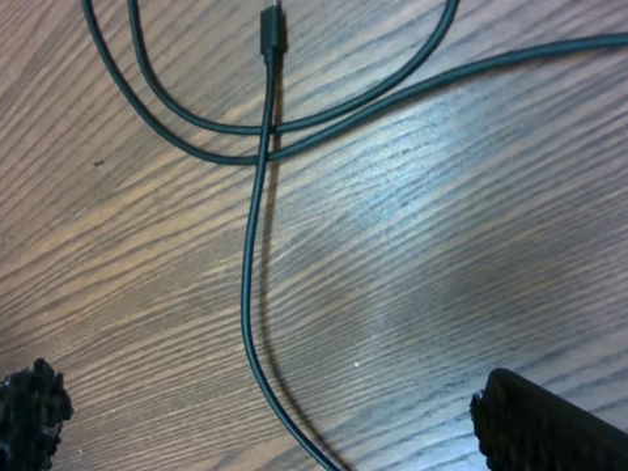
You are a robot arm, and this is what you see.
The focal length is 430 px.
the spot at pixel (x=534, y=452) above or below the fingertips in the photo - below
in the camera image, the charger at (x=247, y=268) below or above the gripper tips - above
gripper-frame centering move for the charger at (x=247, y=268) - left by 0.6 inches; down by 1.3 inches
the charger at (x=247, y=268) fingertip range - 4.8 inches
